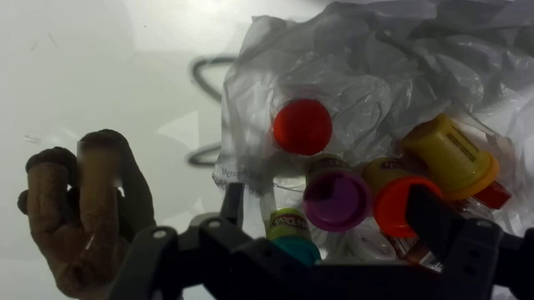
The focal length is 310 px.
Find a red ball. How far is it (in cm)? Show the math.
Position in the image: (303, 121)
Endpoints: (273, 127), (331, 127)
Apparent span = 331 - 273 = 58 px
Actual span: about 4.3 cm
Depth = focal length * actual span / apparent span = 310 * 4.3 / 58 = 23.0 cm
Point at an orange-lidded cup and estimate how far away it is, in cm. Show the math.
Position in the image: (390, 180)
Endpoints: (376, 222), (410, 172)
Apparent span = sqrt((410 - 376)^2 + (222 - 172)^2) = 60 px
Actual span: about 4.6 cm
Depth = focal length * actual span / apparent span = 310 * 4.6 / 60 = 23.8 cm
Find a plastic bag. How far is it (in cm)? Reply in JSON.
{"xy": [397, 61], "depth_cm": 22.8}
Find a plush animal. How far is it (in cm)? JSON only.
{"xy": [86, 220], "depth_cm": 22.6}
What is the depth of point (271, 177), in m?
0.27
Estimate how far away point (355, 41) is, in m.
0.21
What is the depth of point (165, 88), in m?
0.25
